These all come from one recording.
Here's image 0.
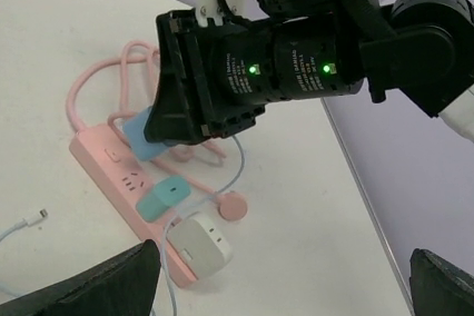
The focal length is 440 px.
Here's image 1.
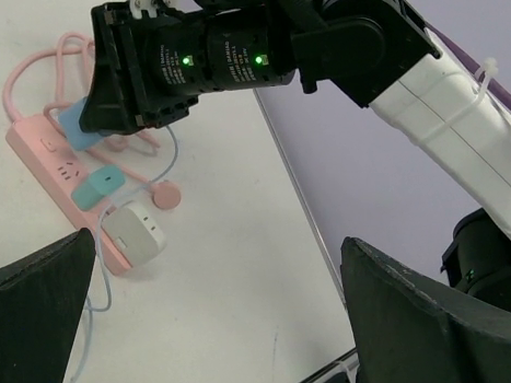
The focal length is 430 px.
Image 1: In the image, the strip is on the left.
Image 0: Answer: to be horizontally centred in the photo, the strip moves right.
